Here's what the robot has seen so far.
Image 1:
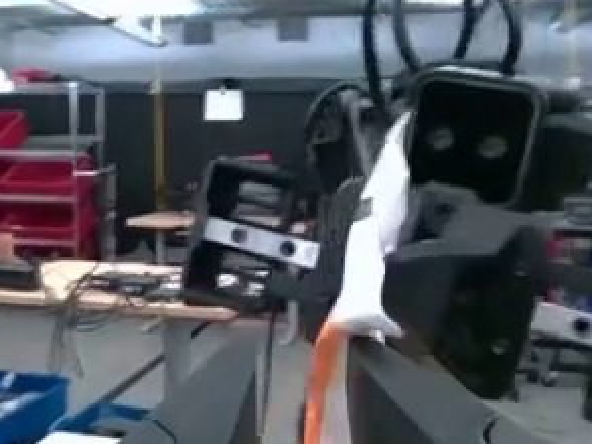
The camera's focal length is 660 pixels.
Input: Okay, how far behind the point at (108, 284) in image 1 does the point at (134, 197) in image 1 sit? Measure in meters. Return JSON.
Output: {"answer_m": 2.76}
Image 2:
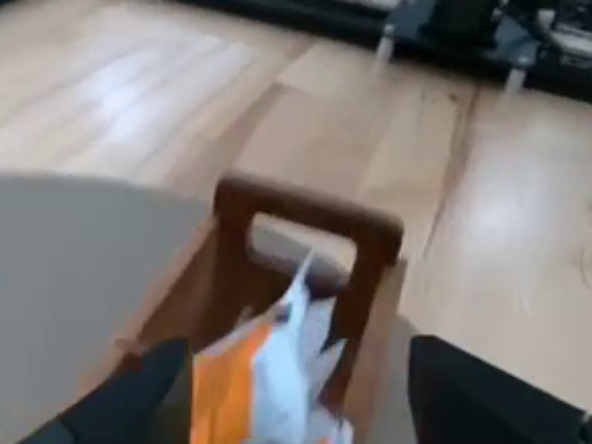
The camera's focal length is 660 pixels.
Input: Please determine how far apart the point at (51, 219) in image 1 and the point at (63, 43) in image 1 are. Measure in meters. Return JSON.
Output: {"answer_m": 1.45}
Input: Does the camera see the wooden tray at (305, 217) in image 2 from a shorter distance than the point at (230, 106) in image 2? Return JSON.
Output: {"answer": true}
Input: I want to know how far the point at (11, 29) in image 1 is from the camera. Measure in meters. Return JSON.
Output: {"answer_m": 5.12}
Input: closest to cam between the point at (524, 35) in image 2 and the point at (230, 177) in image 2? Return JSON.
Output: {"answer": "point at (230, 177) in image 2"}
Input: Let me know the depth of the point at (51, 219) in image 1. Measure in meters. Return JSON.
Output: {"answer_m": 4.67}
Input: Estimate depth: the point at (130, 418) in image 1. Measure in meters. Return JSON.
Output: {"answer_m": 2.66}
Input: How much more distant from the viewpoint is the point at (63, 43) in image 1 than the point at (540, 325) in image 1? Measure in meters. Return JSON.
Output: {"answer_m": 4.88}
